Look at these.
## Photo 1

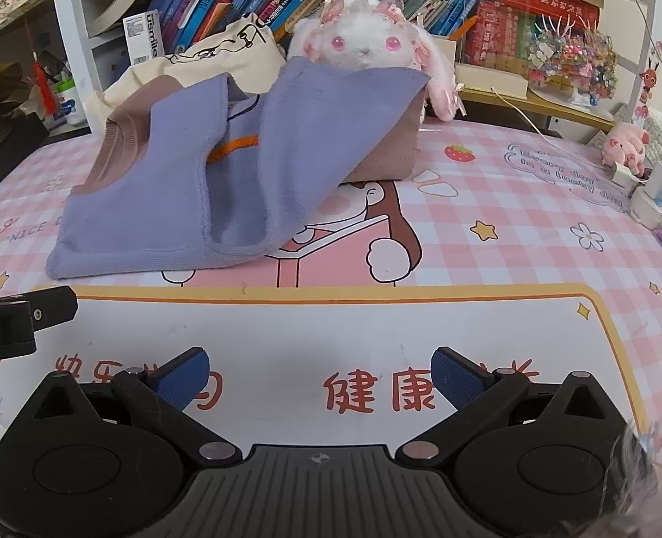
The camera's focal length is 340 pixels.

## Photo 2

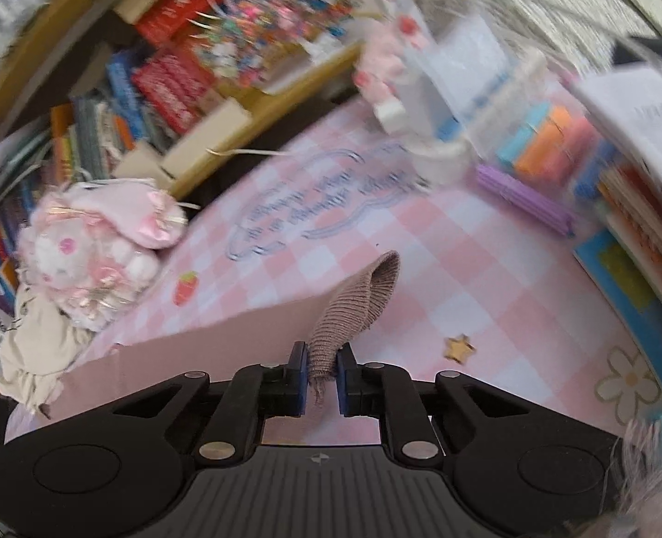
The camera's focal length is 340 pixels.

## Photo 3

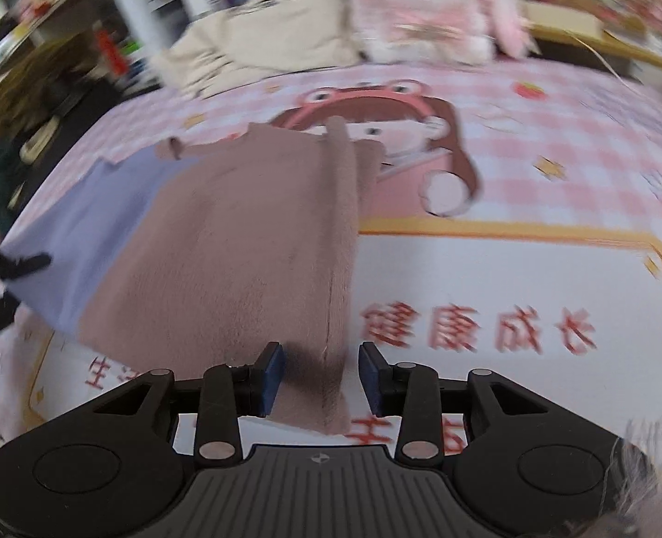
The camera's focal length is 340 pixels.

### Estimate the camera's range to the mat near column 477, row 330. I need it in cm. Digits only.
17.3

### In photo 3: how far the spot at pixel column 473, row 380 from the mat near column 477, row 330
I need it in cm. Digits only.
10.0

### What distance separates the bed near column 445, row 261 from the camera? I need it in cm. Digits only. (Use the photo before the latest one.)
20.4

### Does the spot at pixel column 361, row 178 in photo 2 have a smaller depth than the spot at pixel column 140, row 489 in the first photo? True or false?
False.

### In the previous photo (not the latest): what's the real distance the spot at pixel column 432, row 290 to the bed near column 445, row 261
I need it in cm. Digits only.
2.1

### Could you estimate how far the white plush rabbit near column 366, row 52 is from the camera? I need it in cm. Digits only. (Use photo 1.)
33.3

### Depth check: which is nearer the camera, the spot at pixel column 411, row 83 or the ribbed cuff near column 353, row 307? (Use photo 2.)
ribbed cuff near column 353, row 307

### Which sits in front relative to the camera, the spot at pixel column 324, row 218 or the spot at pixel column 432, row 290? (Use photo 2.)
spot at pixel column 432, row 290

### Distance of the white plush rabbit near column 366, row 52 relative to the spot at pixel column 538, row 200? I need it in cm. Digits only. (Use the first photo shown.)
24.8

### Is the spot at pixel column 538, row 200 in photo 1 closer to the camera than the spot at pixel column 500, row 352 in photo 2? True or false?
False.

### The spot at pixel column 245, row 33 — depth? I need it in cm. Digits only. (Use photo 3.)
40.7

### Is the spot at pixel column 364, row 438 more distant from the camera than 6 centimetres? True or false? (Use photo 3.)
True.

